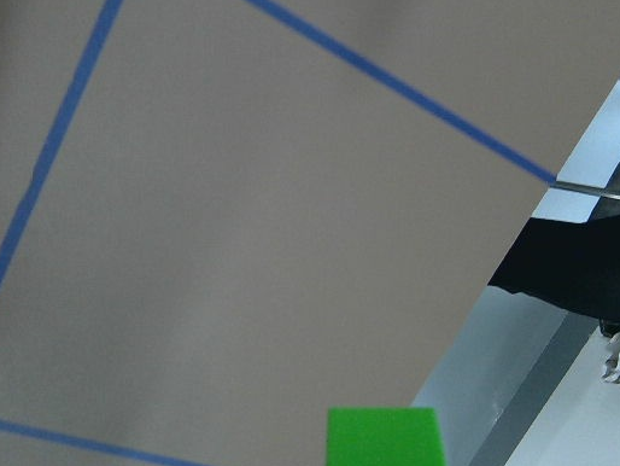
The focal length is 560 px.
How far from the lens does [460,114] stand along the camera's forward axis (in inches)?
18.45

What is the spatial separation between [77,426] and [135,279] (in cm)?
14.9

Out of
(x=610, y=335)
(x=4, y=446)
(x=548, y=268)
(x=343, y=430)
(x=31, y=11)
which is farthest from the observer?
(x=610, y=335)

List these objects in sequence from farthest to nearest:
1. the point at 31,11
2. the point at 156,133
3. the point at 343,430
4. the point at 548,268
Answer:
1. the point at 548,268
2. the point at 156,133
3. the point at 31,11
4. the point at 343,430

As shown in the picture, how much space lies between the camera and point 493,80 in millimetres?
463

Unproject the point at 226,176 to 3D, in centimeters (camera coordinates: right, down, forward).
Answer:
(-6.6, -4.4, 44.3)

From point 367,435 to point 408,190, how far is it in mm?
354

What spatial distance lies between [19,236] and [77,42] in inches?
5.86

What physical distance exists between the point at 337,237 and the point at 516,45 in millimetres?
222

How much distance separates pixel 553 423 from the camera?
1.522 metres

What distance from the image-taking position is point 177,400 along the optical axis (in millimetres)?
512

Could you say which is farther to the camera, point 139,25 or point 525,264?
point 525,264

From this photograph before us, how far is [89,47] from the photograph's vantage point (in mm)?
387

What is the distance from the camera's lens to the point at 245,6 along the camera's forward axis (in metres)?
0.398

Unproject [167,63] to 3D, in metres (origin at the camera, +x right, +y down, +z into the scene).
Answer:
(-0.102, -0.121, 0.401)

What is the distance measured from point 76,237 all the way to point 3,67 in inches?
5.10

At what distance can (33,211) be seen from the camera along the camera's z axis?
42.0cm

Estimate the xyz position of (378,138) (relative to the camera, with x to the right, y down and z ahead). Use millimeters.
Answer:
(57, -79, 460)

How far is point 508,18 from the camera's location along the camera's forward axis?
1.461ft

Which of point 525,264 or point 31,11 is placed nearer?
point 31,11

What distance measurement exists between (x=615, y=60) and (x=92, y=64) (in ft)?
1.432

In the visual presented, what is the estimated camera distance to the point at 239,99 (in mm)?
423

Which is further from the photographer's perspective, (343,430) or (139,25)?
(139,25)
